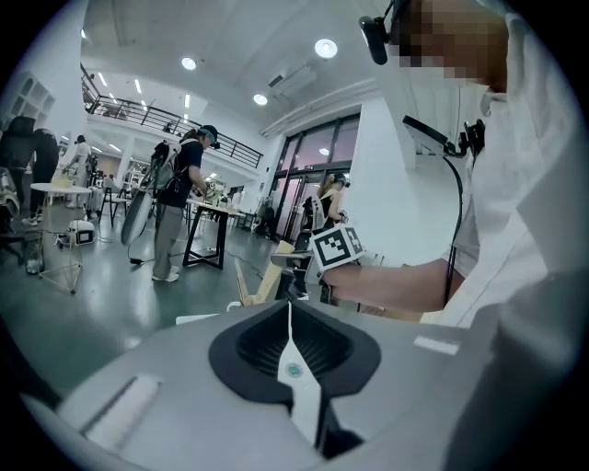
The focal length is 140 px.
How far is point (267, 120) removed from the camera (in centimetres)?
522.9

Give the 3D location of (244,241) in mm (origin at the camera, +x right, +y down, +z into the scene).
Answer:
(-1285, 217, 3633)

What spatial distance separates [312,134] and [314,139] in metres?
0.311

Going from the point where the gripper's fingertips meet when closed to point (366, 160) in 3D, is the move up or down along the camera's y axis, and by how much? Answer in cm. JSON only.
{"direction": "up", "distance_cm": 164.8}

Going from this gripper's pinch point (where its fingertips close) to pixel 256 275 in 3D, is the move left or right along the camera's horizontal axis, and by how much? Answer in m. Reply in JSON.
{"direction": "left", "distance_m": 0.507}

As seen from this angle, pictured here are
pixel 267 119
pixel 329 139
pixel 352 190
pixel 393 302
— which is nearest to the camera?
pixel 393 302

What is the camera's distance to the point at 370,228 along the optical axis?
8.022ft

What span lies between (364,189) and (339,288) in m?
2.924

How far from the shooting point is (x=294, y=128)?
4713 millimetres

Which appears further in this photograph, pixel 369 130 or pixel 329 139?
pixel 329 139

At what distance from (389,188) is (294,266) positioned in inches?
112.19

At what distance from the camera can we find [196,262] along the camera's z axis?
1549 millimetres

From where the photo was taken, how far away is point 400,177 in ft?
6.919

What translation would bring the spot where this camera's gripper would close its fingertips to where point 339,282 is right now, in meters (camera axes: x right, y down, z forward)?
(0.080, 0.039, 0.133)

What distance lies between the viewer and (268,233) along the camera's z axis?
5313mm

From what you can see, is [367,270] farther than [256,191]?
No

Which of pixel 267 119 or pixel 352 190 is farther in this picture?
pixel 267 119

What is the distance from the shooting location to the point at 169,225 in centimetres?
95.6

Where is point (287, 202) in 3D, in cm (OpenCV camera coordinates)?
(-15.7, -109.5, 487.7)

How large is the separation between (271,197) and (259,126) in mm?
3792

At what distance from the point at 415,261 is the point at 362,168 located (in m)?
2.126

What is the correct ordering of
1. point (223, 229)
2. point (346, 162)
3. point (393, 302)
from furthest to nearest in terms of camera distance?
1. point (346, 162)
2. point (223, 229)
3. point (393, 302)

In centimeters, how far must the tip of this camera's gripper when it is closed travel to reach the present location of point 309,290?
17.5

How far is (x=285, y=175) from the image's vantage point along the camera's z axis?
5092mm

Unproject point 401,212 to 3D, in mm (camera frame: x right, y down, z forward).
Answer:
(1939, -363, 2072)

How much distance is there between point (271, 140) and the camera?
5.856m

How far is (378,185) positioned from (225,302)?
3082 mm
